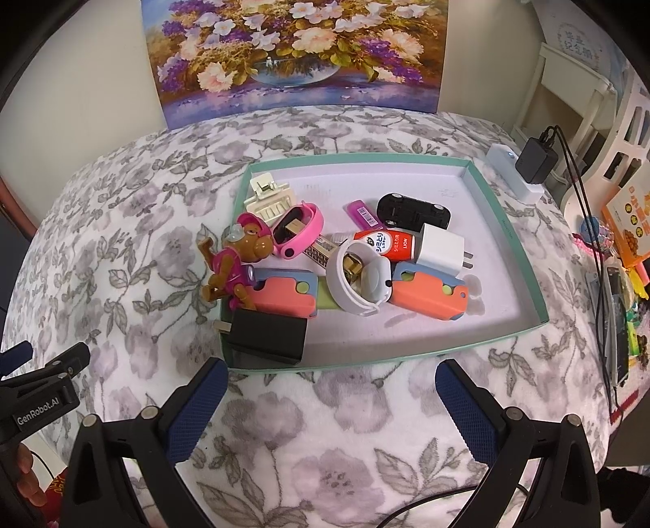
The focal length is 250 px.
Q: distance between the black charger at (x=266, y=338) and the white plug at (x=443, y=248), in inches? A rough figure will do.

About 7in

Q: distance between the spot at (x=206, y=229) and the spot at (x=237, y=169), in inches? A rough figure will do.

About 4in

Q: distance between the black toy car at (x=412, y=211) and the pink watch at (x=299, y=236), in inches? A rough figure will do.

About 5in

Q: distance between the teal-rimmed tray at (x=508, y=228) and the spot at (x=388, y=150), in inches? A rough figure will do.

About 8in

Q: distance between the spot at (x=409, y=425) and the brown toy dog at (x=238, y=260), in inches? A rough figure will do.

About 7in

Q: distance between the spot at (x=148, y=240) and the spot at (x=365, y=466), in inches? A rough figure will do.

About 14in

